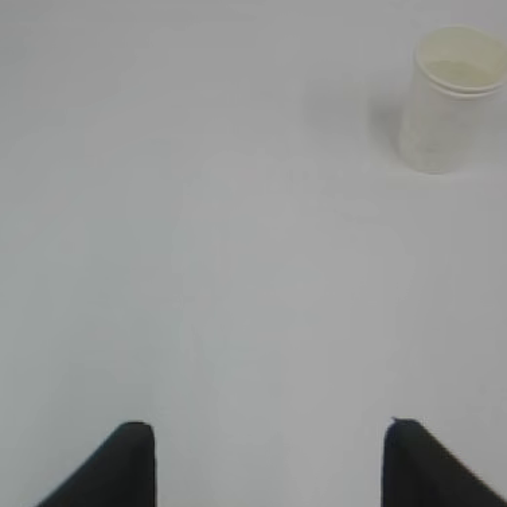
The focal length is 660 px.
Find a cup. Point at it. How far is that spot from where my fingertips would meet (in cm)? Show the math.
Where the fingertips would meet: at (269, 471), depth ~ 12.0 cm
Cup: at (461, 63), depth ~ 42.3 cm
Forward = object depth - fingertip depth = 42.3 - 12.0 = 30.3 cm
Right of the fingertips ~ 12.8 cm
Down from the fingertips ~ -18.0 cm
Total distance = sqrt(forward**2 + right**2 + down**2) = sqrt(30.3**2 + 12.8**2 + (-18.0)**2) = 37.5 cm
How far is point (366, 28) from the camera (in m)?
0.56
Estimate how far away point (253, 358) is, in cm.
37.5
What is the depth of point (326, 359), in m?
0.38
